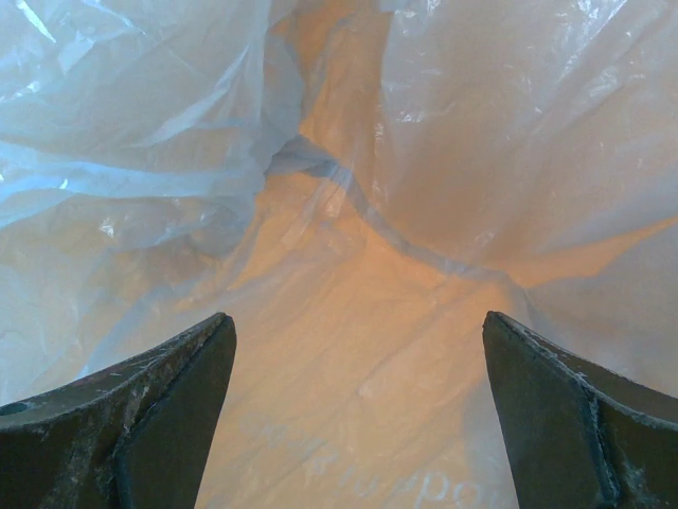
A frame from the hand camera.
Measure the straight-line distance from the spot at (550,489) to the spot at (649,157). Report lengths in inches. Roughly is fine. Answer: roughly 9in
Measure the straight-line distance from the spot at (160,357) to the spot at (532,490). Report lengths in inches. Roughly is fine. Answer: roughly 4in
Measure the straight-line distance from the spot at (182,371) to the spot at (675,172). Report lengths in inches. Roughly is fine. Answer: roughly 11in
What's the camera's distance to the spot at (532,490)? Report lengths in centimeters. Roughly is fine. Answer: roughly 10cm
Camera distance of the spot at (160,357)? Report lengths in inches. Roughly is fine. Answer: roughly 4in
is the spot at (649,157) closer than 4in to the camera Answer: no
